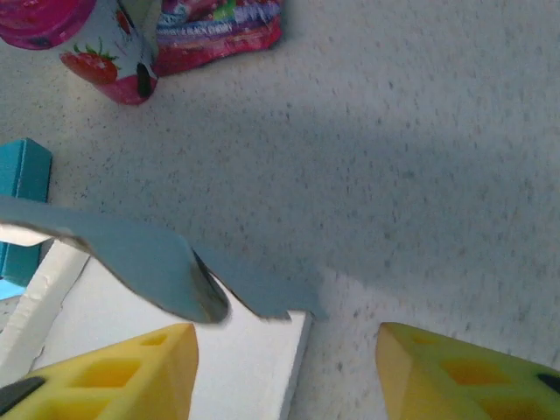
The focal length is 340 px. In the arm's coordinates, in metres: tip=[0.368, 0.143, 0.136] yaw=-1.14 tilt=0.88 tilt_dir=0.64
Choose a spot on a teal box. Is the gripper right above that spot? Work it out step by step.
Teal box: pixel (26, 161)
Where the gripper would land: (338, 347)
Error right in the picture ≈ -0.261 m
Error up in the picture ≈ 0.156 m
Picture right, in the arm's axes = (cos(yaw), sin(yaw)) = (cos(-1.14), sin(-1.14)) = (0.418, -0.909)
Picture up, in the arm's axes = (-sin(yaw), cos(yaw)) = (0.909, 0.418)
Move = error right · picture right + error up · picture up = -0.261 · (0.418, -0.909) + 0.156 · (0.909, 0.418) = (0.033, 0.302) m
Target = tip + move = (0.368, 0.143) + (0.033, 0.302) = (0.401, 0.445) m
Distance to move = √(0.033² + 0.302²) = 0.304 m
Lined up (within 0.02 m)? 0.304 ≥ 0.02, so no
